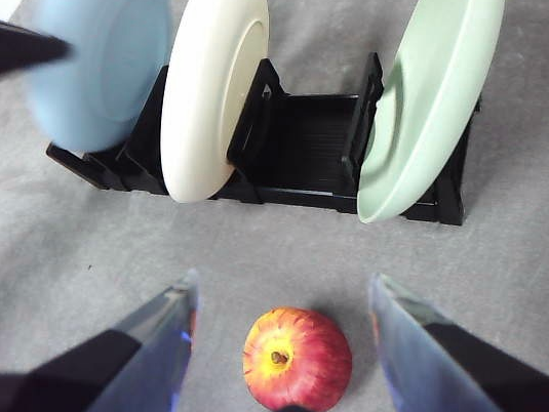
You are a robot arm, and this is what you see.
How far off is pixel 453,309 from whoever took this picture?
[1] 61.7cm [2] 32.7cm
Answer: [2] 32.7cm
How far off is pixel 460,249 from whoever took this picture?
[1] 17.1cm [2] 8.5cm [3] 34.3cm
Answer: [3] 34.3cm
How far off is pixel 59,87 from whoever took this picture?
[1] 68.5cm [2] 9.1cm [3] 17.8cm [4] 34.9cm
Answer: [4] 34.9cm
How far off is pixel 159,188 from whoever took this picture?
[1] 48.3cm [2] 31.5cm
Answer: [1] 48.3cm
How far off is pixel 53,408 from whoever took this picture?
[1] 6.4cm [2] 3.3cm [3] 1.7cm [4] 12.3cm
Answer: [1] 6.4cm
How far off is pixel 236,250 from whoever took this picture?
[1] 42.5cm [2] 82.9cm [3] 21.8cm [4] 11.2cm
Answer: [1] 42.5cm
